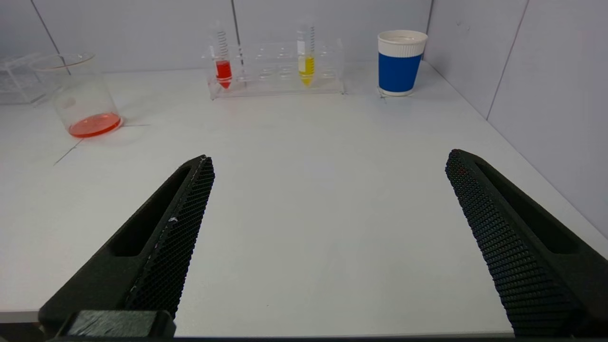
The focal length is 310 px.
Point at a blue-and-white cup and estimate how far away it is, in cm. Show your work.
Pixel: (402, 69)
Edges: (403, 30), (403, 95)
Size in pixels = 95 - 30 = 65 px
Physical size ≈ 11.1 cm
Depth = focal length × physical size / size in pixels = 310 × 11.1 / 65 = 52.9 cm
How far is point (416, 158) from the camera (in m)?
0.38
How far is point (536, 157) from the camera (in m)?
0.35
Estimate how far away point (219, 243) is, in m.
0.28
